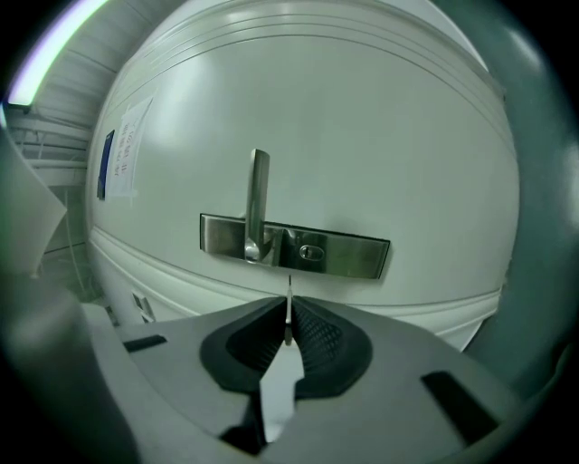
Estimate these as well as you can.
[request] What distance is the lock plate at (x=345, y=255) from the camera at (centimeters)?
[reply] The depth is 20.1 centimeters.
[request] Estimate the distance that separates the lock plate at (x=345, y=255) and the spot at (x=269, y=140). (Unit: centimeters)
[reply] About 21.3 centimeters apart.
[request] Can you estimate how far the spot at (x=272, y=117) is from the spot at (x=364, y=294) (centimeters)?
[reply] It's about 33.9 centimeters.
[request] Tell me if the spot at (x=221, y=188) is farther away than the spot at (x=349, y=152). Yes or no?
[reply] yes
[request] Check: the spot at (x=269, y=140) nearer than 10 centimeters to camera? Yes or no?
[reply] no
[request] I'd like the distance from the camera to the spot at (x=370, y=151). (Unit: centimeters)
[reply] Depth: 17.6 centimeters.
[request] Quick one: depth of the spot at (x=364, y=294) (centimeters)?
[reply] Approximately 21.9 centimeters.
